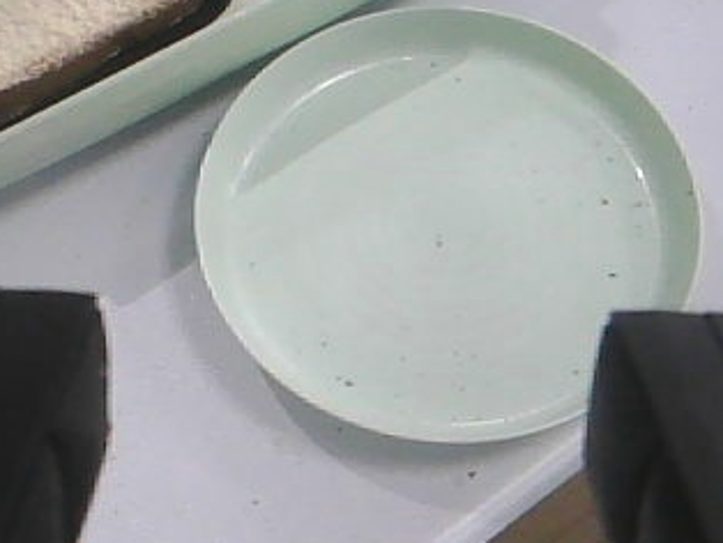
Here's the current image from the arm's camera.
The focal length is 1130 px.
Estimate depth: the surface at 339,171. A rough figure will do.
44 centimeters
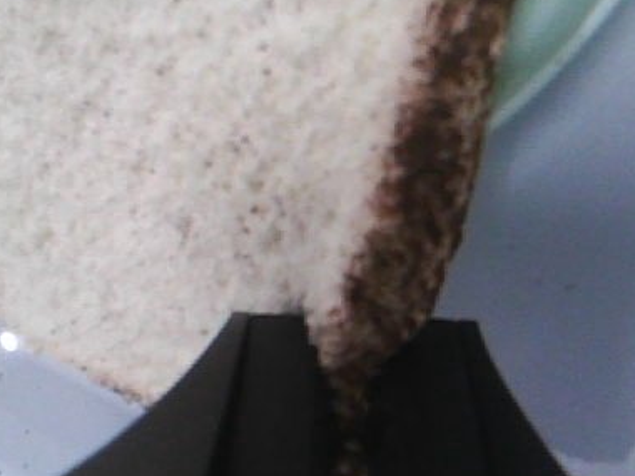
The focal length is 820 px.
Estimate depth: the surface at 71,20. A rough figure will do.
13 centimeters
